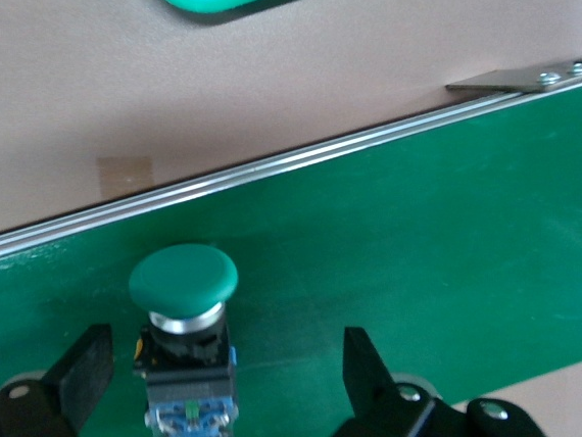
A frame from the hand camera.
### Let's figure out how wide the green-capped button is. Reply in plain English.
0.039m, roughly.

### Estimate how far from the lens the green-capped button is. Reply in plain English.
It's about 0.141m away.

